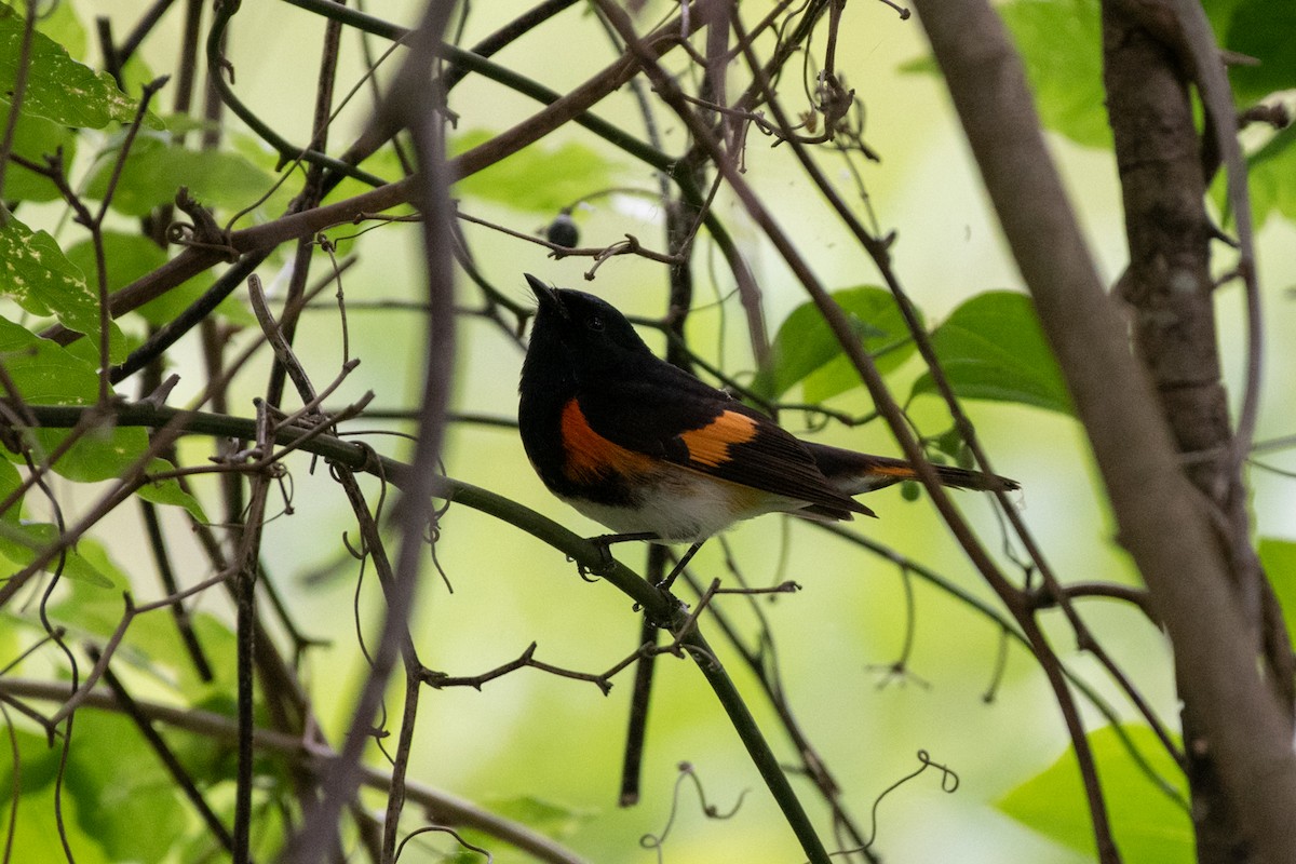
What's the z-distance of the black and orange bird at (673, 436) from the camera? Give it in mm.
419 millimetres

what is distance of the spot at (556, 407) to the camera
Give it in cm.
42.3 centimetres

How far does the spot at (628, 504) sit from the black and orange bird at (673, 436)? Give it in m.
0.018 metres

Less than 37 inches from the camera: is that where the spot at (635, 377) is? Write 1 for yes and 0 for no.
1

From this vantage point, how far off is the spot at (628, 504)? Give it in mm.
417 millimetres

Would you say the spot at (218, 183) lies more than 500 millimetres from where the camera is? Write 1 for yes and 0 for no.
0

